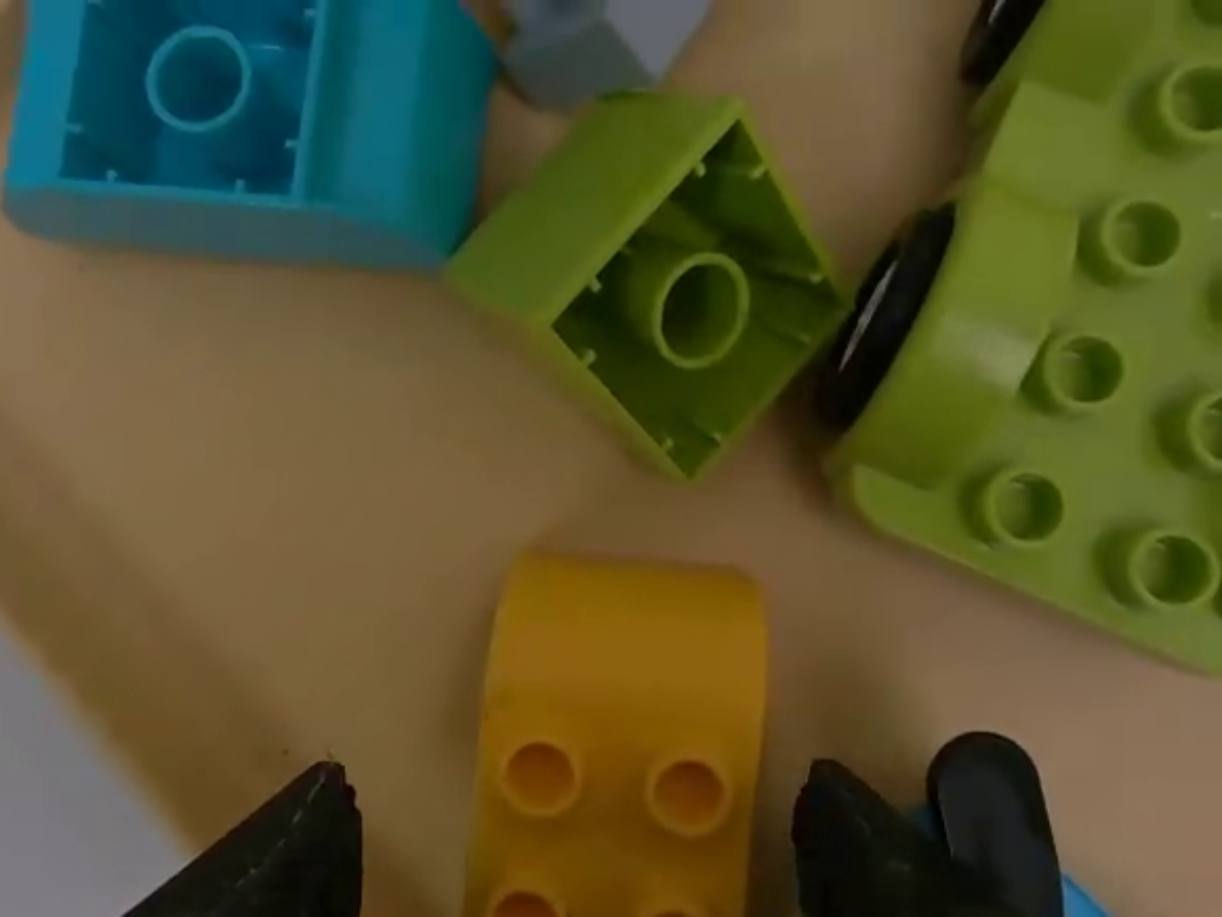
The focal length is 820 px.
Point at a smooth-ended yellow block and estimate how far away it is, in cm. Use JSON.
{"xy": [623, 682], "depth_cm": 9.3}
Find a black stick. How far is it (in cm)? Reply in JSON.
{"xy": [995, 823], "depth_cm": 8.5}
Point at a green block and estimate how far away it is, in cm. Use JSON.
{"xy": [665, 284], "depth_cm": 9.1}
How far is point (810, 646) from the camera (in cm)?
11.1
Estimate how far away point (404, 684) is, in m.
0.12
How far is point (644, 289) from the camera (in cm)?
9.3
